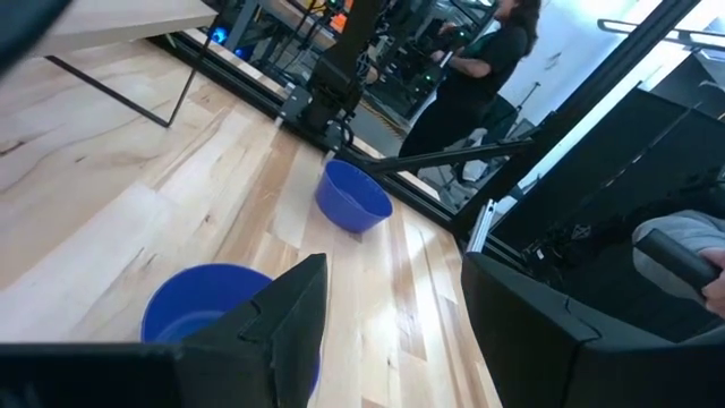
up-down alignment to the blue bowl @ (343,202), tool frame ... 0.111 meters down.
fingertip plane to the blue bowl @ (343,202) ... 0.383 meters.
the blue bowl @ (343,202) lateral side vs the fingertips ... Left.
